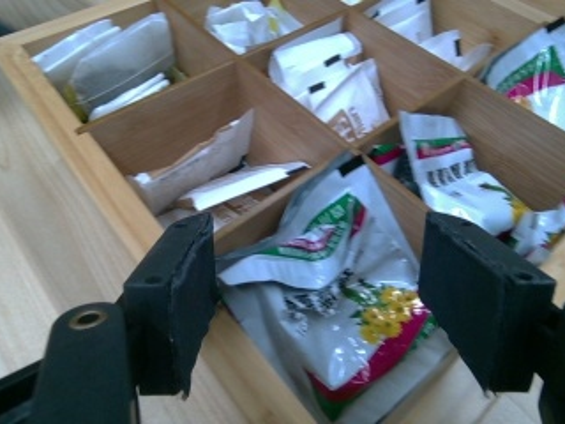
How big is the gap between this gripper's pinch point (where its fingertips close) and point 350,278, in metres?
0.023

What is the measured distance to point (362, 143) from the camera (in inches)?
5.38

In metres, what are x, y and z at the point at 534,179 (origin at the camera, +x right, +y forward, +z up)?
(0.106, 0.159, 0.014)

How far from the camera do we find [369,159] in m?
0.131

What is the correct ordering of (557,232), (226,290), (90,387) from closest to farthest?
(90,387) < (226,290) < (557,232)

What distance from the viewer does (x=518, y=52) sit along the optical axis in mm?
176

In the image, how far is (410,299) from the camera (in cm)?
12.2

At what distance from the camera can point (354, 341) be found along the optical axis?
0.385ft

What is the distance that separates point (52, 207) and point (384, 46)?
194 millimetres

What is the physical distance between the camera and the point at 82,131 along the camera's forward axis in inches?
5.45

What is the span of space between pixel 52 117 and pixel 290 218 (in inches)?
3.90

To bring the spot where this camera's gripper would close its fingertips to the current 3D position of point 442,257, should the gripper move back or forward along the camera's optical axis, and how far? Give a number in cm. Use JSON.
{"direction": "back", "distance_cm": 2.7}

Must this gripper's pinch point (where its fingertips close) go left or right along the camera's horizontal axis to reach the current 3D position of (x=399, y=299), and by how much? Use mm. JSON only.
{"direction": "right", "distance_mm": 28}

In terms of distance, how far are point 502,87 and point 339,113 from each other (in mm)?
75

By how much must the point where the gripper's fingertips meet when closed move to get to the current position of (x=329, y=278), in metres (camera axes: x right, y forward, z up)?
(0.005, 0.008, -0.014)

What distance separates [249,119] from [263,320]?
101 mm

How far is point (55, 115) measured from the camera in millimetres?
144

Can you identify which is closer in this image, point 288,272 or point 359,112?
point 288,272

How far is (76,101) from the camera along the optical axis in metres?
0.181

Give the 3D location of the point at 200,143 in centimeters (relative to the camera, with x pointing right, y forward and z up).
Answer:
(-3.4, 16.2, 2.9)

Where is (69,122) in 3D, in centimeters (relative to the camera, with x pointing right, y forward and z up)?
(-7.9, 14.2, 3.3)

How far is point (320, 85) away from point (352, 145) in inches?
2.10

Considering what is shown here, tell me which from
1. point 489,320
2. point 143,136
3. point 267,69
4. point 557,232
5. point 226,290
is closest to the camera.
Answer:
point 489,320

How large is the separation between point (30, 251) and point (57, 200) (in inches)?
1.27

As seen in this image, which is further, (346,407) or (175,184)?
(175,184)

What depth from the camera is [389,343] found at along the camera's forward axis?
116 mm
